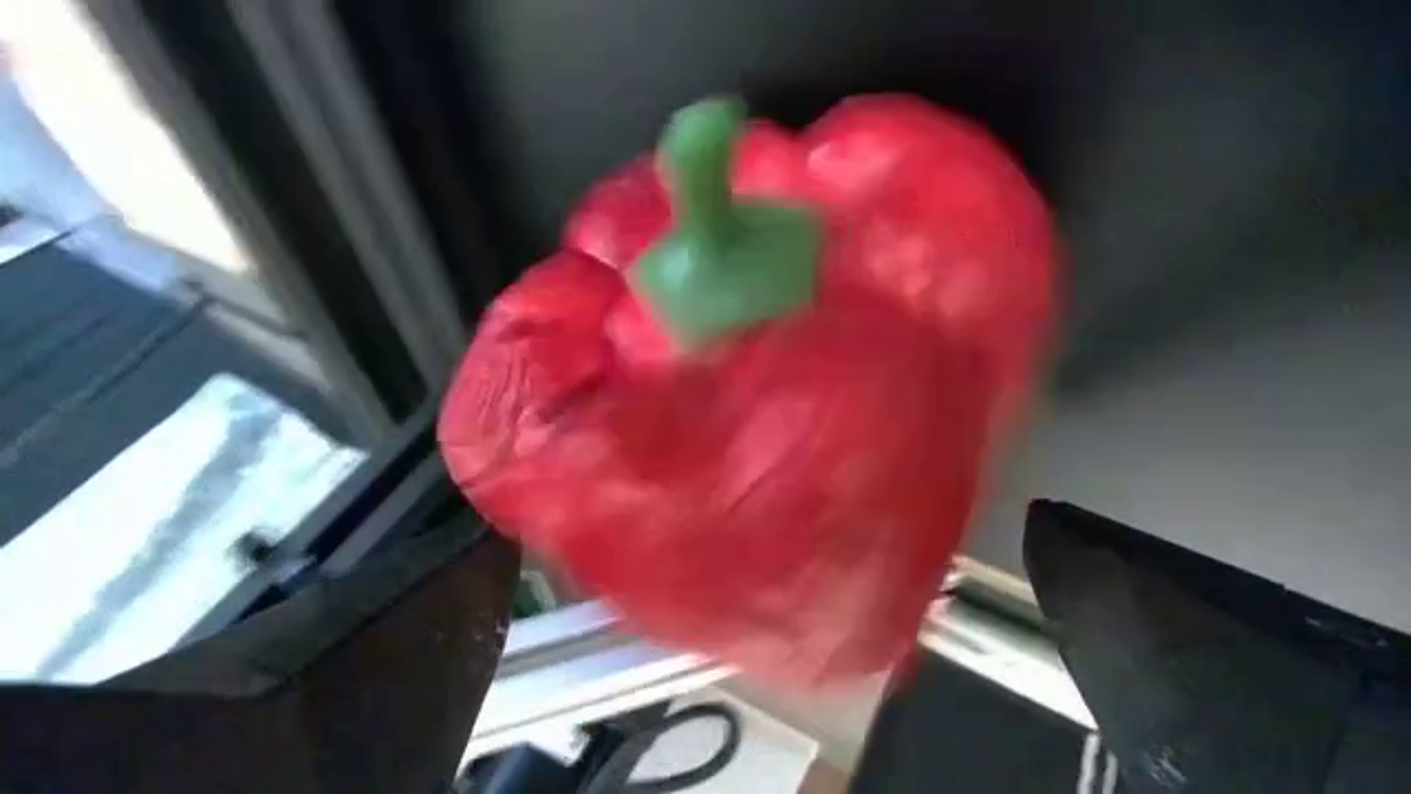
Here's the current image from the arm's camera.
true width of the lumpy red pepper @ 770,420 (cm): 6.0
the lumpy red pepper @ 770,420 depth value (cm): 7.4
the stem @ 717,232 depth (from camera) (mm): 73
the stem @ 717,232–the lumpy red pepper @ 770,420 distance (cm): 2.0
